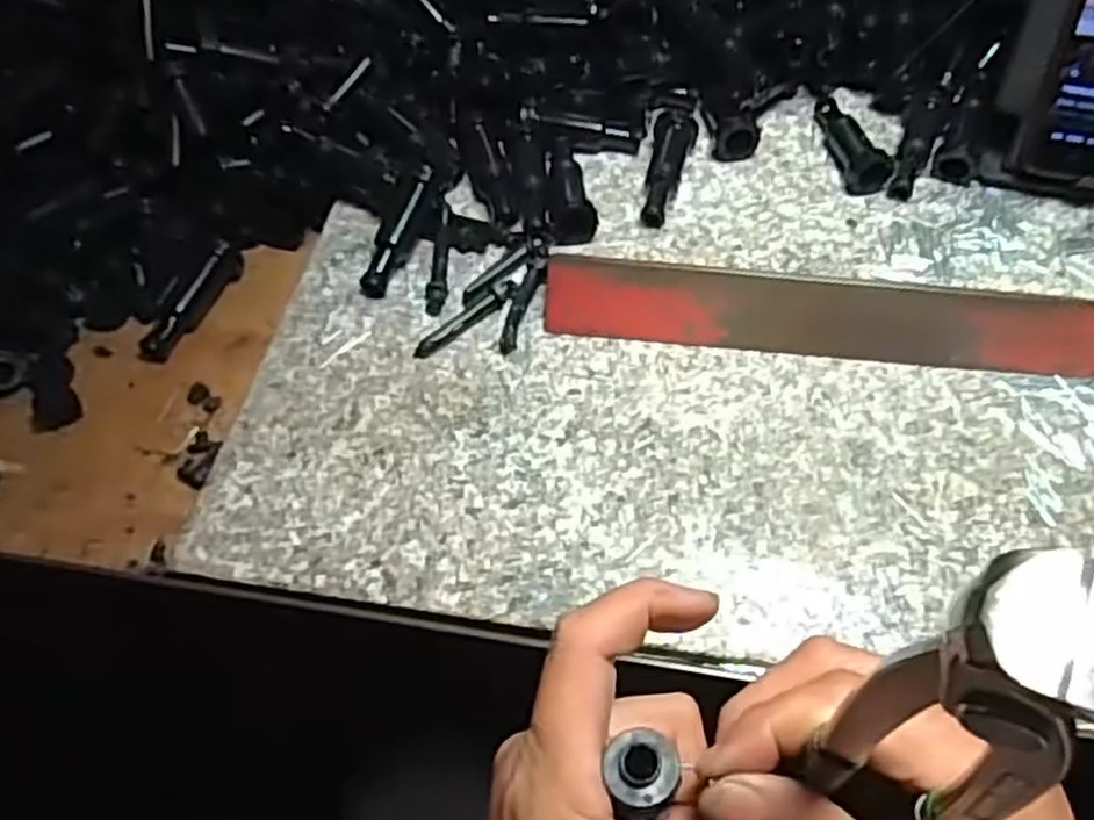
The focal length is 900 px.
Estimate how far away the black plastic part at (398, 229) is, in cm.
43.7
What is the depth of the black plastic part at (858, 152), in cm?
48.9
